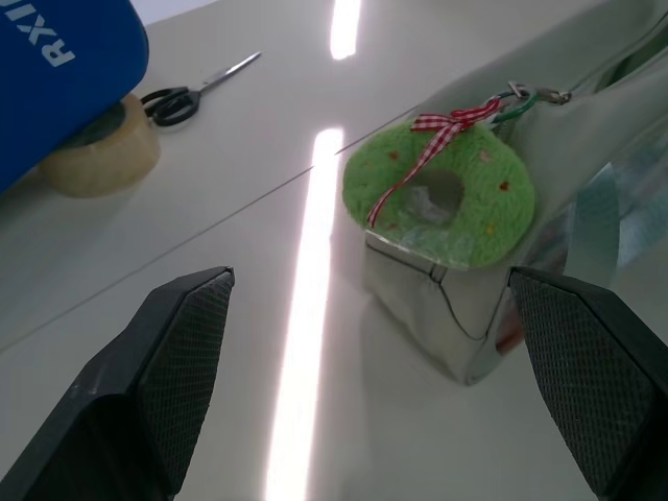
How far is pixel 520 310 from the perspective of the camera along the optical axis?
9.8 cm

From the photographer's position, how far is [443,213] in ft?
0.538

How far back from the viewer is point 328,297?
11.52 inches

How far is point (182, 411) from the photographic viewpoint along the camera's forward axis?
0.071 metres

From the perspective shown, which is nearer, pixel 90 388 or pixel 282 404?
pixel 90 388

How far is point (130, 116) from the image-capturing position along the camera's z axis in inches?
14.67

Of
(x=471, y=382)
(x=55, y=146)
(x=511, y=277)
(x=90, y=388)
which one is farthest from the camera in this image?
(x=55, y=146)

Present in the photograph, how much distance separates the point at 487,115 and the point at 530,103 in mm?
21

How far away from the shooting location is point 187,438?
0.239 ft

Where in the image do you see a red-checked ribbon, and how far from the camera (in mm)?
(445, 134), 153 mm

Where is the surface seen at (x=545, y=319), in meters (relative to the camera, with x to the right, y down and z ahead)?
(0.044, 0.014, 0.086)

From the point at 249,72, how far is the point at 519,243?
420 millimetres

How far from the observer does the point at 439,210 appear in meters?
0.165

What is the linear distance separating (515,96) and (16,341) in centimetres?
34.0

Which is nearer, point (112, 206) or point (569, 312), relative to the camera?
point (569, 312)

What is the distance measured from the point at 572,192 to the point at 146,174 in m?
0.358

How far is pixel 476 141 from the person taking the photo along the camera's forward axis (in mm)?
152

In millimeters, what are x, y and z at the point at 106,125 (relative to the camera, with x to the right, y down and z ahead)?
(-200, -111, 357)
